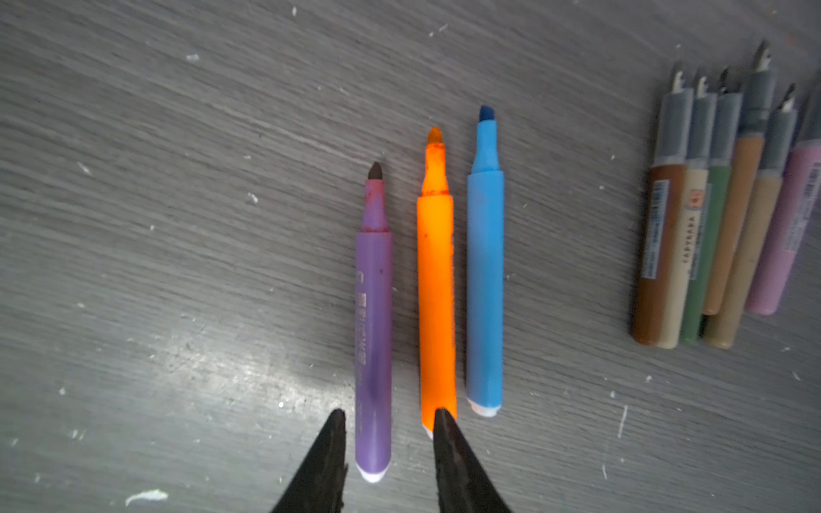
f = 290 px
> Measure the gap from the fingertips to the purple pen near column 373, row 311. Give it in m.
Approximately 0.038 metres.
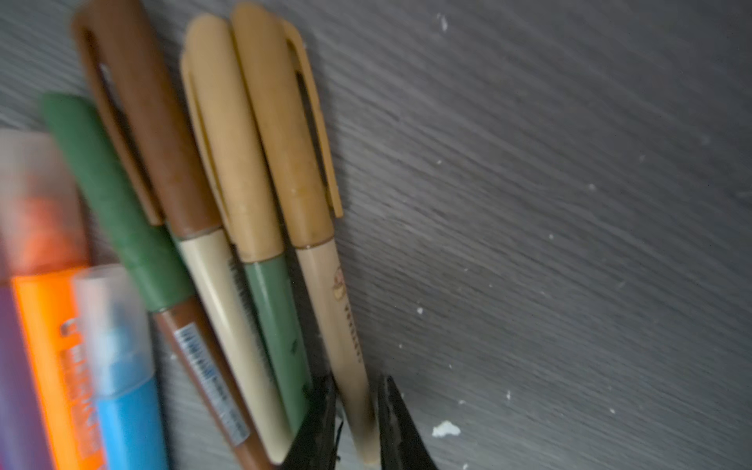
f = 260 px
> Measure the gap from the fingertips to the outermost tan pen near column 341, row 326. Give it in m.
Approximately 0.027 metres.
